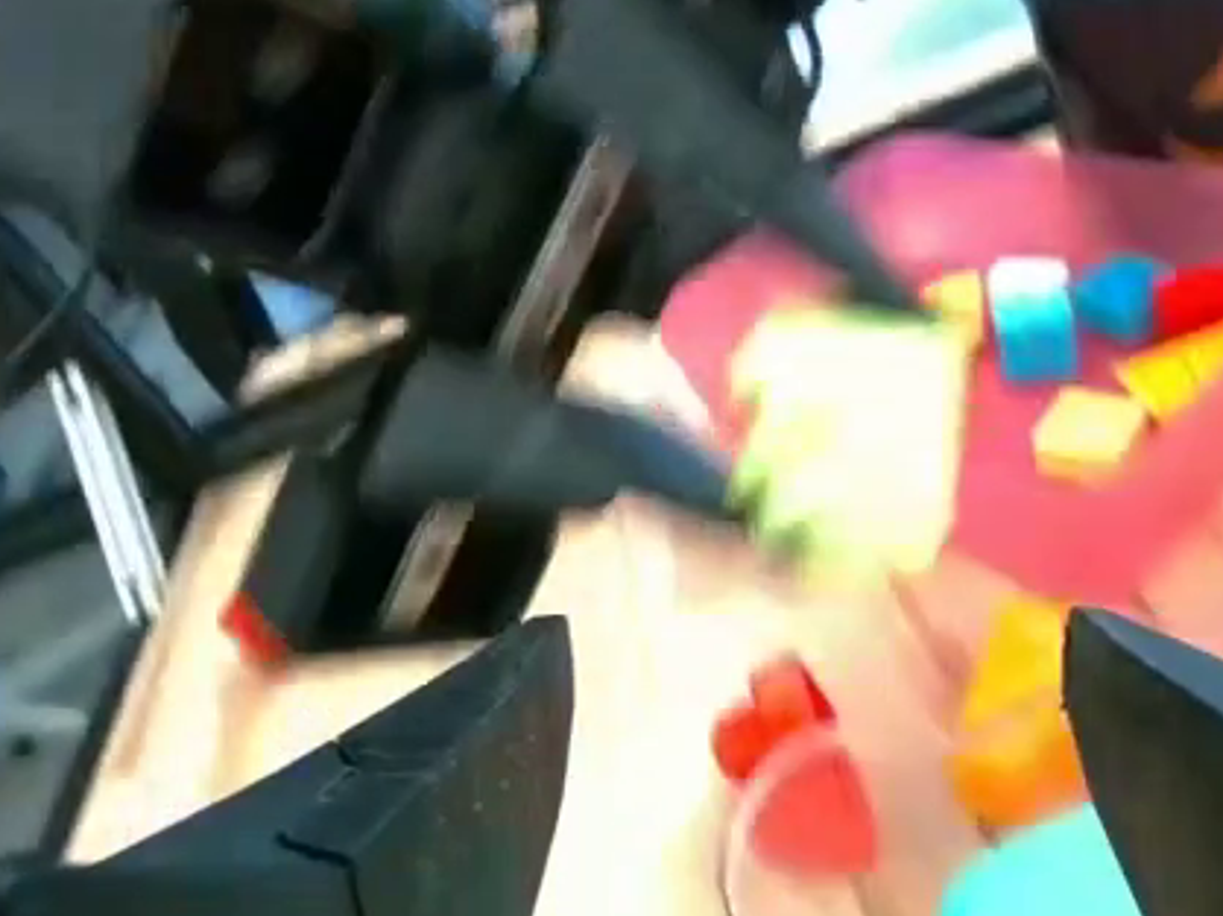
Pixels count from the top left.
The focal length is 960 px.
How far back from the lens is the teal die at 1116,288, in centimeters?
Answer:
Approx. 42.2 cm
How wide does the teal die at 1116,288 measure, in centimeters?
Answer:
Approx. 3.5 cm
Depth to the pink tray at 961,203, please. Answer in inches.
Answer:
Approx. 20.7 in
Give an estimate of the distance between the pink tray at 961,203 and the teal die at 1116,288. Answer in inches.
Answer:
Approx. 5.2 in
